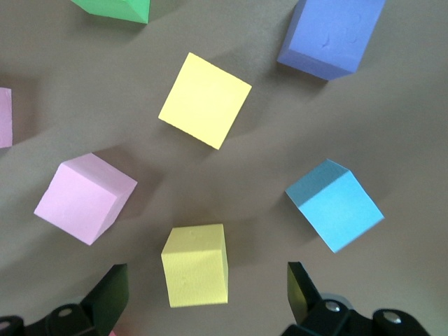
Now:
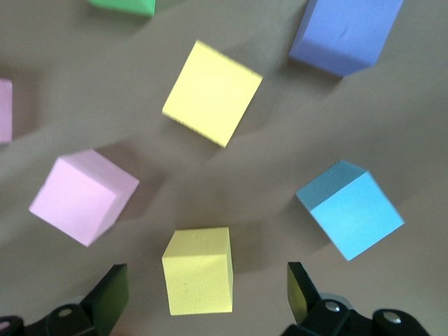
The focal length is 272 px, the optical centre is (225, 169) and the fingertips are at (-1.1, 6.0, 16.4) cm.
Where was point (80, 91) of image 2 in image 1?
[78, 97]
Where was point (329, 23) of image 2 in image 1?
[312, 35]
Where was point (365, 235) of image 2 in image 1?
[349, 229]
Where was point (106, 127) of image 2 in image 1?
[104, 131]
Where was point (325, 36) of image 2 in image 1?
[310, 47]
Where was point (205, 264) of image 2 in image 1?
[201, 259]
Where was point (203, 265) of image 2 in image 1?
[200, 259]
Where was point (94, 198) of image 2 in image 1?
[95, 200]
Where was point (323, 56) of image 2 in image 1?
[308, 63]
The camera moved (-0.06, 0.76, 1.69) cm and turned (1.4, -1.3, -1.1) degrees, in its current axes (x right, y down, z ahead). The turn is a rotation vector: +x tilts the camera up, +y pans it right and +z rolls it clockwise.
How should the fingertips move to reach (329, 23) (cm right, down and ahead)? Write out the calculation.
In image 1: (312, 35)
Lens distortion: small
Without the rotation = (312, 35) rotated by (-1.4, 1.3, 1.1) degrees = (320, 44)
Disparity in y = 44 − 23 = 21 px
Pixels from centre = 44 − 169 = -125 px
Depth = (focal length × move down − pixels from centre × move ahead) ÷ disparity = (272 × 0.76 − (-125) × 1.69) ÷ 21 = (206.72 − (-211.25)) ÷ 21 = 417.97 ÷ 21 = 19.9 cm
Right of the camera = (x − centre x) × depth ÷ focal length = (329 − 225) × 19.9 ÷ 272 = 7.6 cm
Down from the camera = (y − centre y) × depth ÷ focal length = (23 − 169) × 19.9 ÷ 272 = -10.7 cm
Offset = (right, down, depth) − fingertips = (7.6, -10.7, 19.9) − (-1.1, 6.0, 16.4) = (8.7, -16.7, 3.5) cm
Would closing now pinch that exact spot? no
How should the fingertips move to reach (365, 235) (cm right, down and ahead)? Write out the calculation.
In image 1: (349, 229)
Lens distortion: small
Without the rotation = (349, 229) rotated by (-1.4, 1.3, 1.1) degrees = (356, 239)
Disparity in x = 356 − 365 = -9 px, too small to triangulate
Depth ≈ 23.8 cm
Right of the camera ≈ 12.4 cm
Down from the camera ≈ 5.9 cm
Offset = (right, down, depth) − fingertips = (12.4, 5.9, 23.8) − (-1.1, 6.0, 16.4) = (13.5, -0.1, 7.4) cm
Would closing now pinch that exact spot? no
